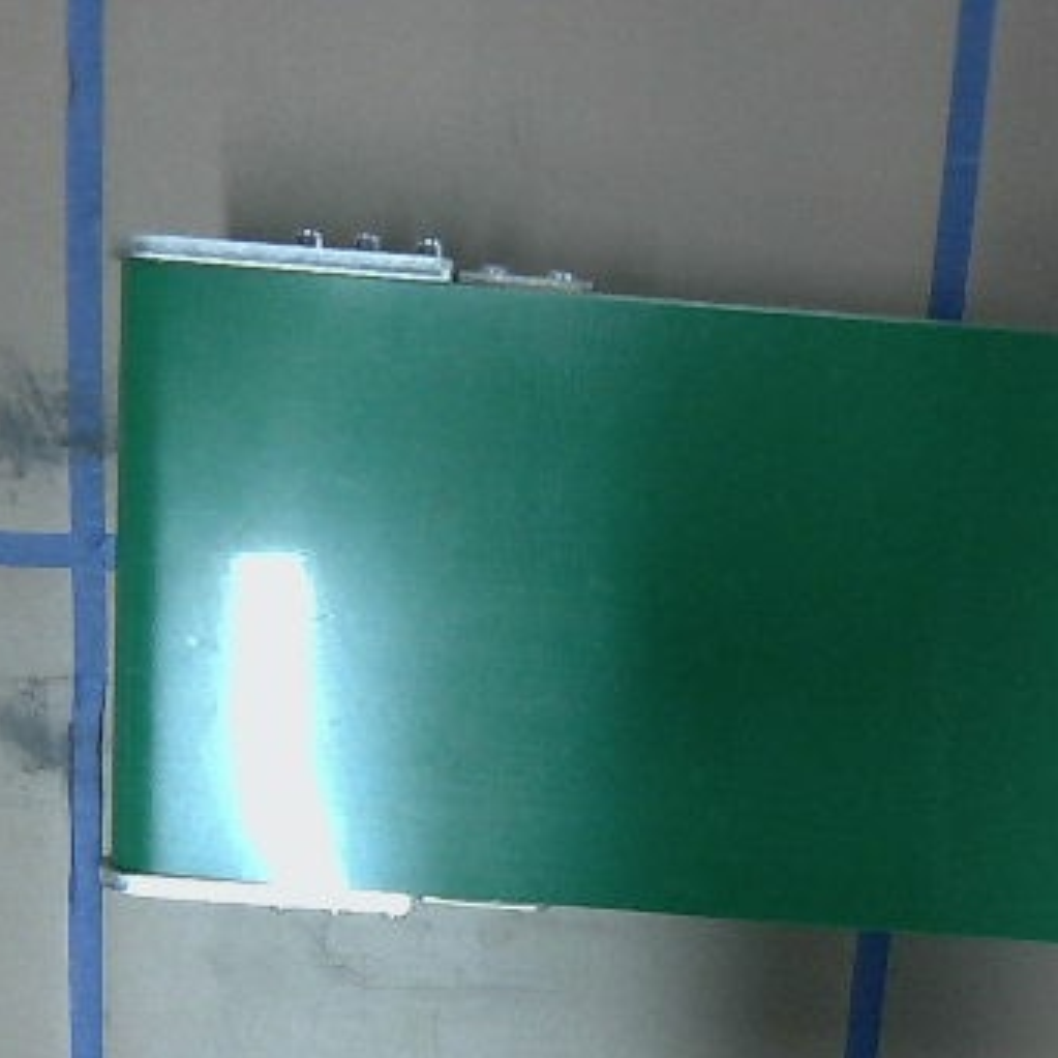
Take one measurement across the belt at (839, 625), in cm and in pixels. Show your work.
Actual size ~ 14.9 cm
Edges: (815, 923), (865, 320)
Size in pixels = sqrt((865 - 815)**2 + (923 - 320)**2) = 605 px
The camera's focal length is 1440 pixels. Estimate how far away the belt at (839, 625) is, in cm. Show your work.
Depth = focal length * actual size / size in pixels = 1440 * 14.9 / 605 = 35.5 cm
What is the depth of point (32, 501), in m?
0.41
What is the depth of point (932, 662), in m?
0.36
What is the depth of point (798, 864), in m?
0.36
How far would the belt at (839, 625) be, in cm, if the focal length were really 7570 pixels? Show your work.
Depth = focal length * actual size / size in pixels = 7570 * 14.9 / 605 = 186.4 cm
